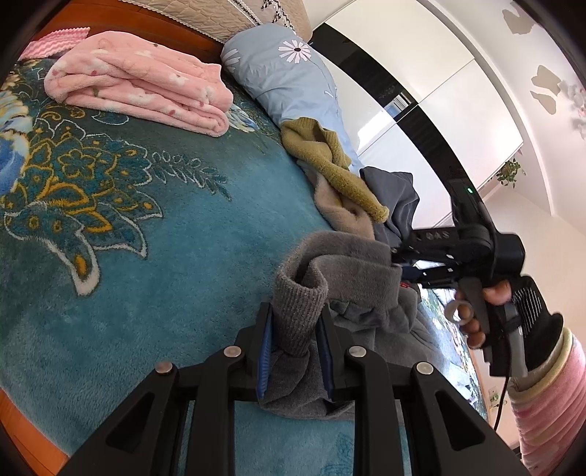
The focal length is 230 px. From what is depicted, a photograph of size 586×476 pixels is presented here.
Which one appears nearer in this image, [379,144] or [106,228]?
[106,228]

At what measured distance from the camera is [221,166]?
26.5cm

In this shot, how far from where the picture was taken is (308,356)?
0.375ft

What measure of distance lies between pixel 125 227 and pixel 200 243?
0.200 feet

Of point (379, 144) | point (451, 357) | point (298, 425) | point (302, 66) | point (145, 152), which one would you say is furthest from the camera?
point (379, 144)

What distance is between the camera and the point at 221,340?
125 millimetres

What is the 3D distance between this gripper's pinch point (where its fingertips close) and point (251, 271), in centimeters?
6.8

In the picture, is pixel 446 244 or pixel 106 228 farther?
pixel 446 244

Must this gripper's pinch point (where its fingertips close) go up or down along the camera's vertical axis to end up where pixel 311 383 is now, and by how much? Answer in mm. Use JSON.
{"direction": "down", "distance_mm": 41}

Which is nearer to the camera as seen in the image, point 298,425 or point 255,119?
point 298,425

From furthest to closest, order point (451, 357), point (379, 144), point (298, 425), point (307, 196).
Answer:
point (379, 144) > point (451, 357) > point (307, 196) > point (298, 425)

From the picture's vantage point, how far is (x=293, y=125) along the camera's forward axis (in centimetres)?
57.6

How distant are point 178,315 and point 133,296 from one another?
29mm

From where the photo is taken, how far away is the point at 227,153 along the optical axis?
302 millimetres

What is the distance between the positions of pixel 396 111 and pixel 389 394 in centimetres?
201.8

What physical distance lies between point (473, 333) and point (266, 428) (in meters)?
0.204

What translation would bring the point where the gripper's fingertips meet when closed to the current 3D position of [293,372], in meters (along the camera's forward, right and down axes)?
(-0.020, 0.001, 0.032)

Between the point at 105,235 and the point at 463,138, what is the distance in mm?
2341

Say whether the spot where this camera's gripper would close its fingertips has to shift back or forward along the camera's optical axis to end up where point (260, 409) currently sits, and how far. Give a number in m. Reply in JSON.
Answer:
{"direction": "back", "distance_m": 0.021}

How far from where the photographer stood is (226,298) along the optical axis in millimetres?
150

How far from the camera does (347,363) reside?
0.235ft

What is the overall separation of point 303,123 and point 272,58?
1.162 feet

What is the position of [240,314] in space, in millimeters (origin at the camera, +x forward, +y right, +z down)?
(149, -36, 44)

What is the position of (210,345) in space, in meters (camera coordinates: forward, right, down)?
(0.118, -0.048, 0.056)

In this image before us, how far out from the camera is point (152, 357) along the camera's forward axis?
0.088 m

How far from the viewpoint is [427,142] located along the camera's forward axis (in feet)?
4.980

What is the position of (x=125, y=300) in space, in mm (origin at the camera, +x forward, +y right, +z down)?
(95, -90, 27)
